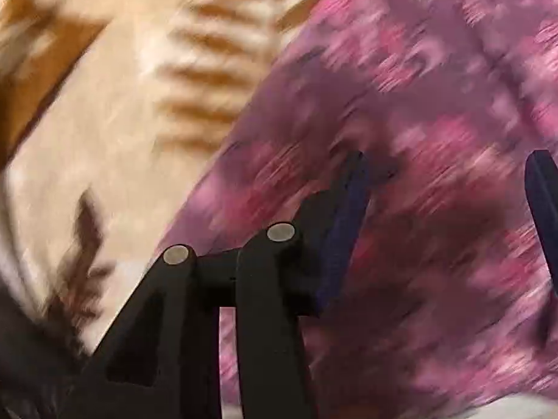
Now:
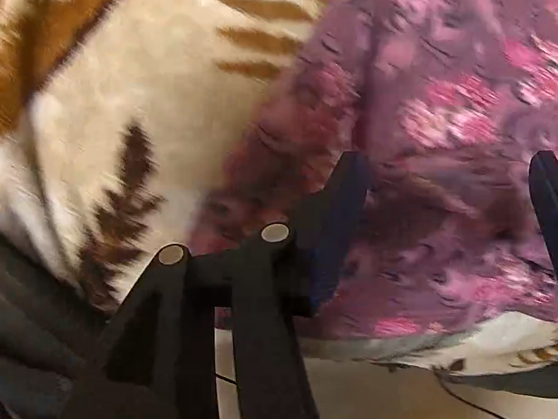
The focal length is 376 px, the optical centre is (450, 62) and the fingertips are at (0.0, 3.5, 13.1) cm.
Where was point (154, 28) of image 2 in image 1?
[99, 102]
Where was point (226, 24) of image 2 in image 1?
[164, 95]
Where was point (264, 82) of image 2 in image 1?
[202, 156]
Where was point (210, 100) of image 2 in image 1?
[149, 175]
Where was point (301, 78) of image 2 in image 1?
[241, 151]
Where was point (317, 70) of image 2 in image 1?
[257, 141]
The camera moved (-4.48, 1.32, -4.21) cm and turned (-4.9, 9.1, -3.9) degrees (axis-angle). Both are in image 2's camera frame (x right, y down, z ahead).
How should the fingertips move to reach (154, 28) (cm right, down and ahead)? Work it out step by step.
Same point in image 1: (99, 102)
Lens distortion: too large to triangulate
Estimated depth ≈ 13.4 cm
Right of the camera ≈ -13.7 cm
Down from the camera ≈ -1.6 cm
From the fingertips = (right, down, depth) − fingertips = (-13.7, -1.6, 13.4) − (0.0, 3.5, 13.1) = (-13.7, -5.1, 0.3) cm
Would closing now pinch that exact spot? no
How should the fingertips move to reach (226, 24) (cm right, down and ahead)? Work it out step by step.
Same point in image 1: (164, 95)
Lens distortion: too large to triangulate
Estimated depth ≈ 15.9 cm
Right of the camera ≈ -10.9 cm
Down from the camera ≈ -1.9 cm
From the fingertips = (right, down, depth) − fingertips = (-10.9, -1.9, 15.9) − (0.0, 3.5, 13.1) = (-10.9, -5.4, 2.8) cm
Would closing now pinch that exact spot? no
